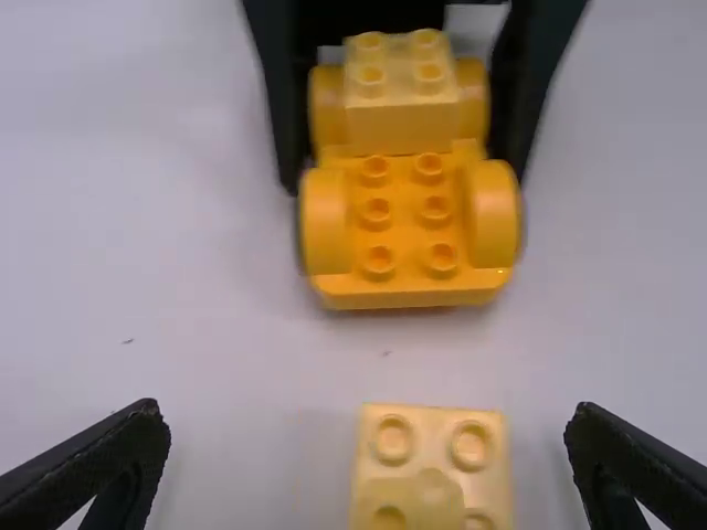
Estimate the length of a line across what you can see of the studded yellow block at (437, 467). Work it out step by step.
True size: about 3.2 cm
Edge pixels: (355, 467), (509, 467)
Size in pixels = 509 - 355 = 154 px
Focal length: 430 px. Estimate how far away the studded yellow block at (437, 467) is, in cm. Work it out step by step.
Depth = focal length * true size / size in pixels = 430 * 3.2 / 154 = 8.9 cm
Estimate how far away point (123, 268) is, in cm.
14.2
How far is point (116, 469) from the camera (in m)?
0.077
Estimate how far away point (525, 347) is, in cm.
12.2
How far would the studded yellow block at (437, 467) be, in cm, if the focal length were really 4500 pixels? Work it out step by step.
Depth = focal length * true size / size in pixels = 4500 * 3.2 / 154 = 93.5 cm
